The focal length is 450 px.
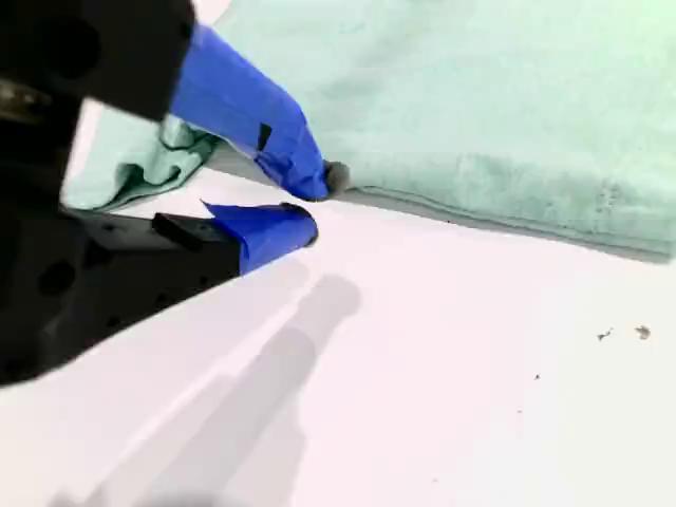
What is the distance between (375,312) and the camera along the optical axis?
0.15 metres

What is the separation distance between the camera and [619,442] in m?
0.10

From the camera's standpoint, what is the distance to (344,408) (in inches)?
5.27

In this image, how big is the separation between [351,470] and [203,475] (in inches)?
1.82

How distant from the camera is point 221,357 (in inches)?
6.46

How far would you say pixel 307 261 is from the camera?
0.18m

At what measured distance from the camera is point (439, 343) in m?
0.14

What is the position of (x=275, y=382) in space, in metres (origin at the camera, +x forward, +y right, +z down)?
(0.147, -0.028, 0.049)

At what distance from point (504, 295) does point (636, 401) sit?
45 mm

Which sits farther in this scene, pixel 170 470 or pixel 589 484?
pixel 170 470

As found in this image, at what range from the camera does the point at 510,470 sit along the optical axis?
10.8cm

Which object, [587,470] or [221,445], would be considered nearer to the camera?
[587,470]

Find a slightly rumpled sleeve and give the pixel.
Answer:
(138, 173)

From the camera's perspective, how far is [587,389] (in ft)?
0.37

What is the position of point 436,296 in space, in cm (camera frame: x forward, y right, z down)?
(15.1, 2.5, 1.9)

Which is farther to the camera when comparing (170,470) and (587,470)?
(170,470)

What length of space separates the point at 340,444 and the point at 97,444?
3.50 inches

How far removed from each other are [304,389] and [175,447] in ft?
0.15
